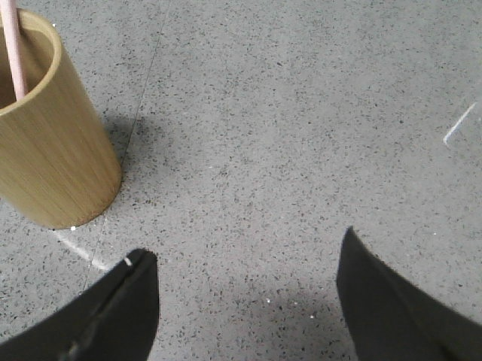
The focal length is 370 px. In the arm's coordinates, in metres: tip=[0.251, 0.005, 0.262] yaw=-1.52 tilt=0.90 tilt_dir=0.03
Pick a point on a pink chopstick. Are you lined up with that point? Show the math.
Pink chopstick: at (12, 50)
Spot straight below the gripper: (243, 338)
Error right in the picture ≈ -0.127 m
Error up in the picture ≈ 0.134 m
Picture right, in the arm's axes = (cos(yaw), sin(yaw)) = (cos(-1.52), sin(-1.52)) = (0.051, -0.999)
Picture up, in the arm's axes = (-sin(yaw), cos(yaw)) = (0.999, 0.051)
Move = error right * picture right + error up * picture up = -0.127 * (0.051, -0.999) + 0.134 * (0.999, 0.051) = (0.127, 0.134) m
New position = tip + move = (0.251, 0.005) + (0.127, 0.134) = (0.378, 0.139) m
Length of the move = sqrt(0.127^2 + 0.134^2) = 0.185 m
Lined up (within 0.02 m)? 0.185 >= 0.02, so no
